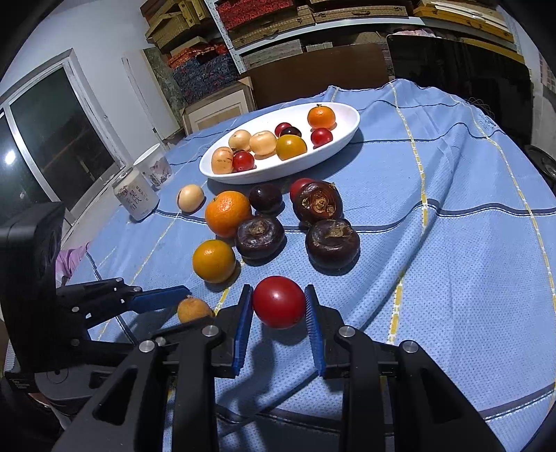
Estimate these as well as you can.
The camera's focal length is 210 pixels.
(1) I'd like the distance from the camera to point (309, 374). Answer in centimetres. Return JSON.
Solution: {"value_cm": 10.1}
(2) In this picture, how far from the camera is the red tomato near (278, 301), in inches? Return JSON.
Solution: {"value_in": 4.2}
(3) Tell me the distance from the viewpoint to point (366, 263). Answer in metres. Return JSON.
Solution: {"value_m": 0.147}
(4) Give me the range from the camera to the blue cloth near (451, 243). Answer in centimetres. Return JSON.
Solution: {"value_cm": 12.5}
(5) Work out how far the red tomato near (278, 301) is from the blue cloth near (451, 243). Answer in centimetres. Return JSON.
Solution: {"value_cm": 13.7}
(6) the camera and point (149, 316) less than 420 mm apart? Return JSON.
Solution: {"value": true}
